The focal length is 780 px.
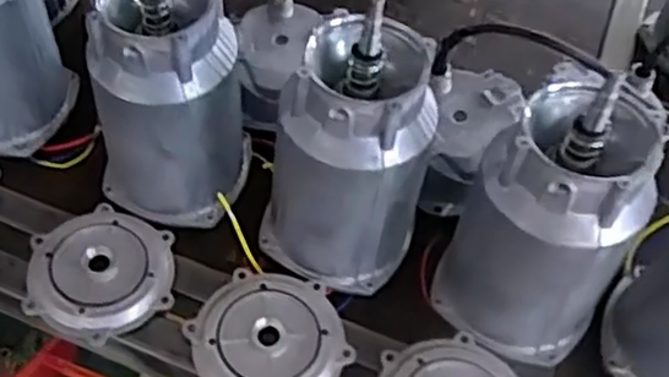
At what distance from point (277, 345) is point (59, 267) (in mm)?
203

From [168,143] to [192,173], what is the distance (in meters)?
0.046

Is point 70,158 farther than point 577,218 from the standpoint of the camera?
Yes

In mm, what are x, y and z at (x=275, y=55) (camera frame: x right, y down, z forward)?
(-60, -130, 775)

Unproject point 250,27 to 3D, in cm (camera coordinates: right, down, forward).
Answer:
(-8.6, -16.3, 79.6)

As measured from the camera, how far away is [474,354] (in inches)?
25.84

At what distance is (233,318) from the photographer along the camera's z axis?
0.644m

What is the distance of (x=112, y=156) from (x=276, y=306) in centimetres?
20.2

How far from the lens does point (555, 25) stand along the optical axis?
0.938 metres

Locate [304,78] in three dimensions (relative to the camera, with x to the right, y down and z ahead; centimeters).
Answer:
(-2.2, -7.7, 55.4)

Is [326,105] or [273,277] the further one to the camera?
[273,277]

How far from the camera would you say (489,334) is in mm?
666

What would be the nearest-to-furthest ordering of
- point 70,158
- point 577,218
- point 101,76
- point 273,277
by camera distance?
point 577,218
point 101,76
point 273,277
point 70,158

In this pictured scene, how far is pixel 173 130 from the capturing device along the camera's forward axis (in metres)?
0.613

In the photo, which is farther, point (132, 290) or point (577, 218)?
point (132, 290)

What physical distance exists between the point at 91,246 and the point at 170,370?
5.11 inches

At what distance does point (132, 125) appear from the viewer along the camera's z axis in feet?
2.036

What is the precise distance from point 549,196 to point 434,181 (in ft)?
0.649

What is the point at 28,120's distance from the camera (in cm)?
72.2

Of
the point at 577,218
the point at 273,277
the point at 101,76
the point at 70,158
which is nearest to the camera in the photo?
the point at 577,218

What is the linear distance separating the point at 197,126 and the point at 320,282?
0.580 feet

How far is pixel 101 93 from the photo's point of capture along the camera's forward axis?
61.9 centimetres

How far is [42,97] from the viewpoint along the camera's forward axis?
72.2 centimetres
